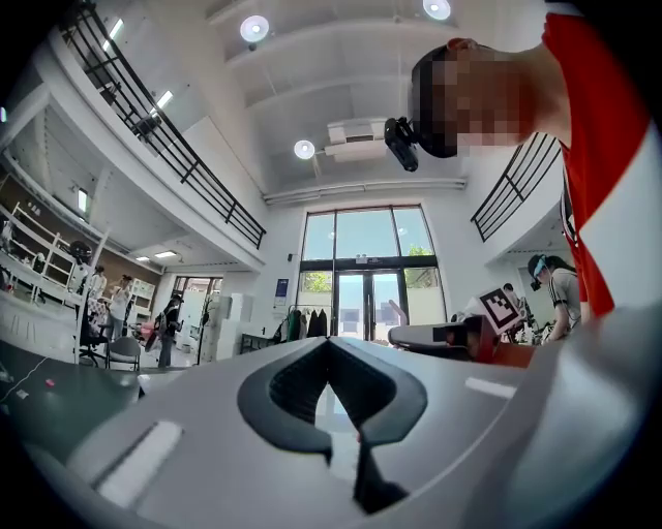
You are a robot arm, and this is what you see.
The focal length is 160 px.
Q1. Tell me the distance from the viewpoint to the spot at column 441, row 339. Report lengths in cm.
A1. approximately 16.1 centimetres

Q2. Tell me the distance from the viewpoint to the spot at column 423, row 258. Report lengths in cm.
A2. approximately 368.4 centimetres

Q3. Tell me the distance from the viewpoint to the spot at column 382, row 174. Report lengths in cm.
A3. approximately 447.9 centimetres

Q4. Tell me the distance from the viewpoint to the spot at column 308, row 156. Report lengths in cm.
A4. approximately 357.7 centimetres

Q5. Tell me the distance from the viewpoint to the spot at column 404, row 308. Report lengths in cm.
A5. approximately 333.5 centimetres

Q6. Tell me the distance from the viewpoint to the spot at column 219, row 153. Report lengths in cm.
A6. approximately 282.6 centimetres

